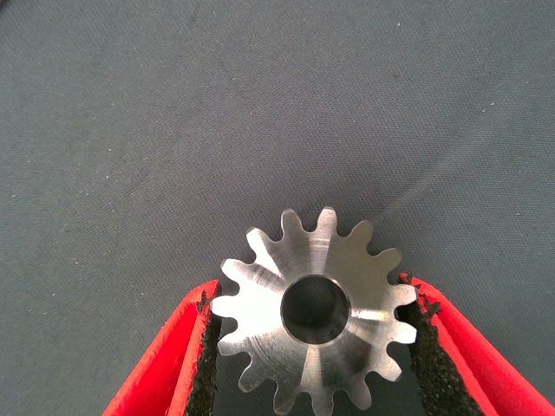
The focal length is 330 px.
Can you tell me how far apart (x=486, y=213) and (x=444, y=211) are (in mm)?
15

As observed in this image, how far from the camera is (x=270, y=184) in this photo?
0.373 feet

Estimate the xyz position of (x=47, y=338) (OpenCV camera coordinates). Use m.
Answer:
(-0.079, 0.045, 0.111)

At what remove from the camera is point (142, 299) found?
11.3 cm

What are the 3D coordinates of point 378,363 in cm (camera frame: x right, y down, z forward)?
(2.2, 3.6, 7.5)

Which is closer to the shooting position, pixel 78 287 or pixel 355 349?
pixel 355 349

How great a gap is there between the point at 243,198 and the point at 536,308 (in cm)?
11.2

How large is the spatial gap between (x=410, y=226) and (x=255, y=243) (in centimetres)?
6.3

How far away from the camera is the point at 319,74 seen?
0.114 meters

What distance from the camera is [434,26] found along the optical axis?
0.114 meters

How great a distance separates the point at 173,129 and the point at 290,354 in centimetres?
7.9

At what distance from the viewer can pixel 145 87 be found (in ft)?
0.360

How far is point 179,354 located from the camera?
0.071 meters

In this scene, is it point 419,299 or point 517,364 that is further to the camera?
point 517,364

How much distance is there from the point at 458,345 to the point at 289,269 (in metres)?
0.039

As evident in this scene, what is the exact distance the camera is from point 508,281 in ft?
0.387

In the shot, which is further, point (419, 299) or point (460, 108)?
point (460, 108)

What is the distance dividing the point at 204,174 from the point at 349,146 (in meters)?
0.050

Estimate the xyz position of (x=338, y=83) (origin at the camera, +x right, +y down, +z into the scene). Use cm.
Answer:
(1.9, -4.1, 11.4)

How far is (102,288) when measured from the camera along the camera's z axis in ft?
0.366

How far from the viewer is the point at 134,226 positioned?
11.1cm
